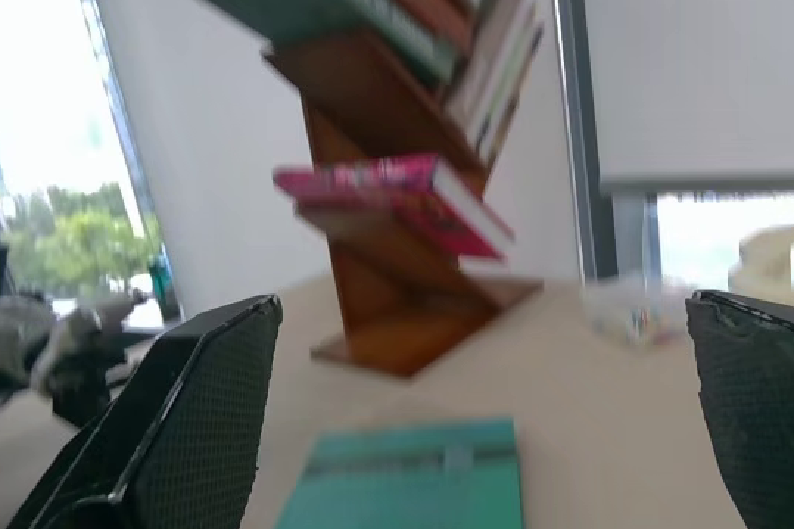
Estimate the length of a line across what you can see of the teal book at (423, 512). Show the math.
True span ≈ 16.1 cm
Edge pixels: (285, 512), (520, 512)
Span in pixels = 520 - 285 = 235 px
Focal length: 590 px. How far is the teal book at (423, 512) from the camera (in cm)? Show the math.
Depth = focal length × true span / span in pixels = 590 × 16.1 / 235 = 40.4 cm
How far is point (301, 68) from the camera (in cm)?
60.6
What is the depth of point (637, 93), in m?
0.880
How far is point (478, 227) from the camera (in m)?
0.566
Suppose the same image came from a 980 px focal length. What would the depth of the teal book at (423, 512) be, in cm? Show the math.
Depth = focal length × true span / span in pixels = 980 × 16.1 / 235 = 67.1 cm
